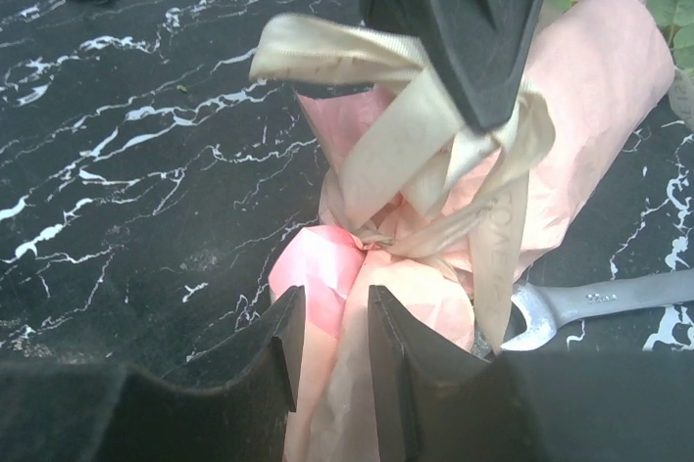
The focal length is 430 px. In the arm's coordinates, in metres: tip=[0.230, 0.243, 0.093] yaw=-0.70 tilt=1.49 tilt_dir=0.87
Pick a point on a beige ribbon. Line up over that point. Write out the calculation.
Beige ribbon: at (315, 51)
Where the gripper would land: (334, 317)
Offset right in the picture ~ -0.008 m
Offset up in the picture ~ 0.065 m
Picture right, in the arm's axes = (cos(yaw), sin(yaw)) = (cos(-0.70), sin(-0.70)) = (0.765, -0.644)
Picture up, in the arm's axes = (-sin(yaw), cos(yaw)) = (0.644, 0.765)
Move = offset right * picture right + offset up * picture up = -0.008 * (0.765, -0.644) + 0.065 * (0.644, 0.765) = (0.036, 0.055) m
Goal = tip + move = (0.230, 0.243) + (0.036, 0.055) = (0.266, 0.298) m
Length of the move = sqrt(0.036**2 + 0.055**2) = 0.066 m
Lined up before the move (within 0.02 m)? 0.066 >= 0.02, so no
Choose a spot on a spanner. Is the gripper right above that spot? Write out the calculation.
Spanner: at (552, 307)
Where the gripper would land: (334, 317)
Offset right in the picture ~ 0.120 m
Offset up in the picture ~ 0.030 m
Picture right, in the arm's axes = (cos(yaw), sin(yaw)) = (cos(-0.70), sin(-0.70)) = (0.765, -0.644)
Picture up, in the arm's axes = (-sin(yaw), cos(yaw)) = (0.644, 0.765)
Move = offset right * picture right + offset up * picture up = 0.120 * (0.765, -0.644) + 0.030 * (0.644, 0.765) = (0.111, -0.054) m
Goal = tip + move = (0.230, 0.243) + (0.111, -0.054) = (0.341, 0.189) m
Length of the move = sqrt(0.111**2 + (-0.054)**2) = 0.123 m
Lined up (within 0.02 m)? 0.123 >= 0.02, so no
